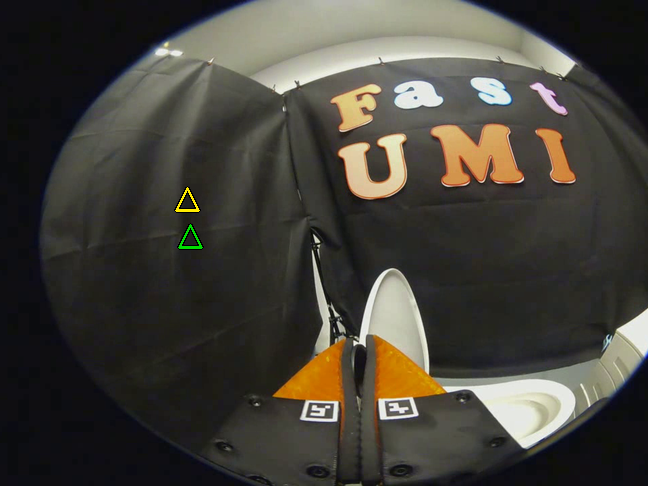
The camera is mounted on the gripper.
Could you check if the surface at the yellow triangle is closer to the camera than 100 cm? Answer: Yes
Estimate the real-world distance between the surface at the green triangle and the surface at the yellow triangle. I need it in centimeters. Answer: Approximately 15.9 cm
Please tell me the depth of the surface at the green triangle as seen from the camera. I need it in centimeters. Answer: Approximately 72.9 cm
